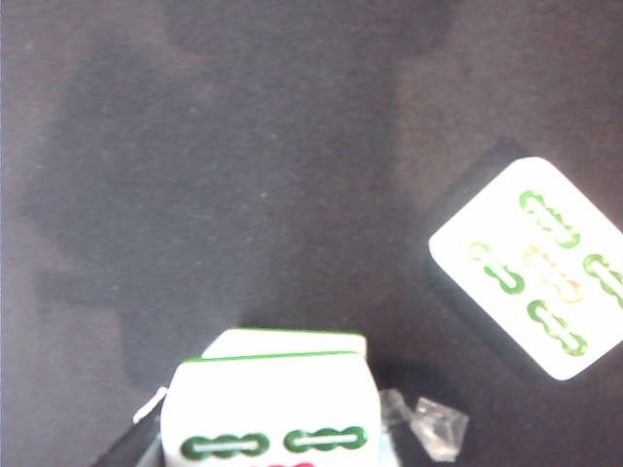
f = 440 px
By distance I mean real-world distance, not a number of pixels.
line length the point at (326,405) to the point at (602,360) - 8 cm
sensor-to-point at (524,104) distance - 12 cm
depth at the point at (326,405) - 9 cm
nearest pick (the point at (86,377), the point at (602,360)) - the point at (602,360)
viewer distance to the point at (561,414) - 13 cm
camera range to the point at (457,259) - 11 cm
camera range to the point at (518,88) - 12 cm
